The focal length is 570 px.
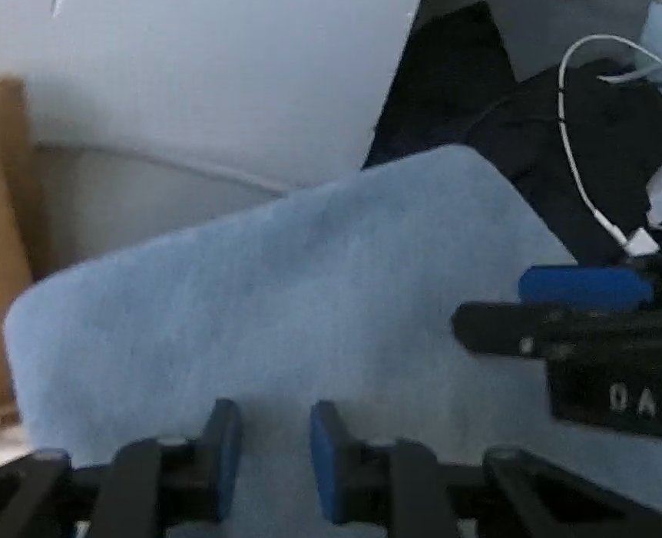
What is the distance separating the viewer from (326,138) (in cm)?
35.2

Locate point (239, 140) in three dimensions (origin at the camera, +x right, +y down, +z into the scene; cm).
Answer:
(-4.9, -7.0, 30.8)

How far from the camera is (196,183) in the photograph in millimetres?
308

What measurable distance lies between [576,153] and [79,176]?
1.311 ft

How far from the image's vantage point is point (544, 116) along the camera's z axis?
46.9 centimetres

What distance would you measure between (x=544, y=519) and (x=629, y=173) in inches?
19.07

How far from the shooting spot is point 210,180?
313 mm

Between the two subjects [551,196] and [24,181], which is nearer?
[24,181]

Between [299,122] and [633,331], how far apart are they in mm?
222

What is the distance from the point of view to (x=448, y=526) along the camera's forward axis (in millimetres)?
75

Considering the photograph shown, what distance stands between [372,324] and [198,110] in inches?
5.66

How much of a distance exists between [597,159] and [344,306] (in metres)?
0.369

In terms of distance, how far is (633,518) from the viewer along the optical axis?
0.071 m

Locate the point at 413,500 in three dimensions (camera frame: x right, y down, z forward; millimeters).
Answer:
(13, 35, 83)

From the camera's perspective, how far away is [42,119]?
0.725 feet

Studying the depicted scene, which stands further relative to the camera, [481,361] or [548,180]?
[548,180]

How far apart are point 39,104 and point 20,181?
0.128 feet

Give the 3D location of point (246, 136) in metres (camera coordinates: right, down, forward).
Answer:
(-0.046, -0.073, 0.309)

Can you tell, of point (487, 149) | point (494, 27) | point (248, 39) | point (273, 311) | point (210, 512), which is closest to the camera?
point (210, 512)

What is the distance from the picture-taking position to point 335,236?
0.723ft

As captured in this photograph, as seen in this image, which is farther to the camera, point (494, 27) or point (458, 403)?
point (494, 27)

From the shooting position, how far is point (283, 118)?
0.317 metres

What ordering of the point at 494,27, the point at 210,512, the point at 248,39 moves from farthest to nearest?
1. the point at 494,27
2. the point at 248,39
3. the point at 210,512
